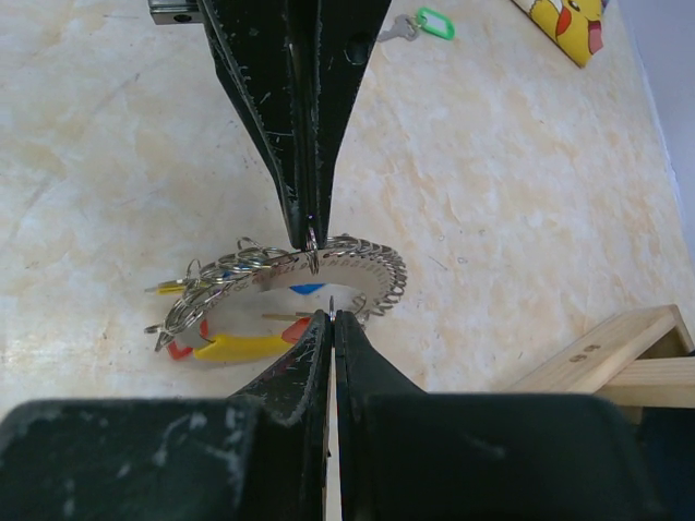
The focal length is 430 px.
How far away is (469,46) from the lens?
0.424m

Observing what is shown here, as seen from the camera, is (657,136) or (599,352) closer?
(599,352)

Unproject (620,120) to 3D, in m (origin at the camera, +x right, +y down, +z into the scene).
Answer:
(0.347, -0.178, 0.539)

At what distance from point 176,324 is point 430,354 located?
192mm

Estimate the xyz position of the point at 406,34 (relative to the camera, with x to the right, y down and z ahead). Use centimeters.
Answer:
(5.3, -20.2, 38.0)

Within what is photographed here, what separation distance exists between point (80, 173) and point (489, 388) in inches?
11.85

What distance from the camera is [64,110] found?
229 millimetres

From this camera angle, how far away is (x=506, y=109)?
42.5 centimetres

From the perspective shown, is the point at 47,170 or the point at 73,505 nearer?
the point at 73,505

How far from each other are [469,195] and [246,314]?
220 millimetres

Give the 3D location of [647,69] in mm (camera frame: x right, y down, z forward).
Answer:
(429, -274, 606)

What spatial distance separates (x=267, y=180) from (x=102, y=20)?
134 millimetres

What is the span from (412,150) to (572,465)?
1.097 ft

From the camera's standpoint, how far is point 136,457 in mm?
31

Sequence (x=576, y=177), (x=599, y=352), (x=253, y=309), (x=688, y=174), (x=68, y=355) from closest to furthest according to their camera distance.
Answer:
(x=68, y=355), (x=253, y=309), (x=599, y=352), (x=576, y=177), (x=688, y=174)

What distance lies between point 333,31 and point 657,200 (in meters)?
0.577

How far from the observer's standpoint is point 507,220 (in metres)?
0.381

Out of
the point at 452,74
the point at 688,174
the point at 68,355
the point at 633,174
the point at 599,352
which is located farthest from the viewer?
the point at 688,174

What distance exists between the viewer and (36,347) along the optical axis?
0.643 ft

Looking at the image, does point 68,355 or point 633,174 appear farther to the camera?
point 633,174

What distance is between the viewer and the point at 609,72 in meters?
0.560

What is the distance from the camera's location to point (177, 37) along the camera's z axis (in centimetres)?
27.3

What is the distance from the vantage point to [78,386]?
199 mm
